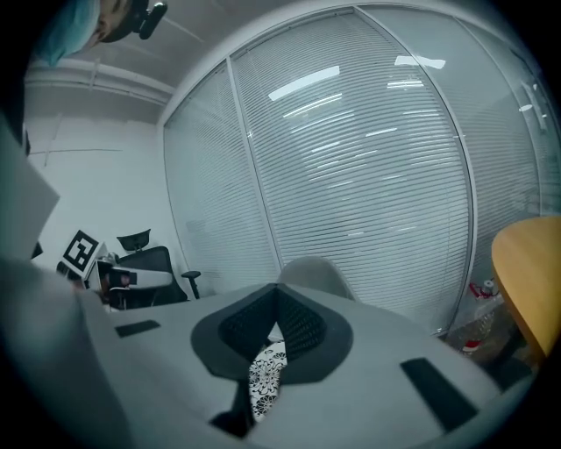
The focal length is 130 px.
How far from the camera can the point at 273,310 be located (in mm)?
98

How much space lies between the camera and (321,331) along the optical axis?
57 millimetres

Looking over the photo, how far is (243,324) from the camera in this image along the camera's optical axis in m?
0.067

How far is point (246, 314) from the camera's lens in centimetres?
7.1

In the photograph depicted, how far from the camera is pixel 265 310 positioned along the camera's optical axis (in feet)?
0.294

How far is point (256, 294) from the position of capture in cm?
8.8

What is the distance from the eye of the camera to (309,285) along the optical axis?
21.01 inches

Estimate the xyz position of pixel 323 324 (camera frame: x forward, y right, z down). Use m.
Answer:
(0.056, 0.021, 0.052)

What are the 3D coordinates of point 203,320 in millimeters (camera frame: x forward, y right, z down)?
(50, -38, 48)

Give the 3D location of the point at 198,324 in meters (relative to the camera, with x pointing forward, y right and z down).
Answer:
(0.047, -0.039, 0.047)

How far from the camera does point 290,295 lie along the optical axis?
0.279ft

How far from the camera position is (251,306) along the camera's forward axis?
0.247ft
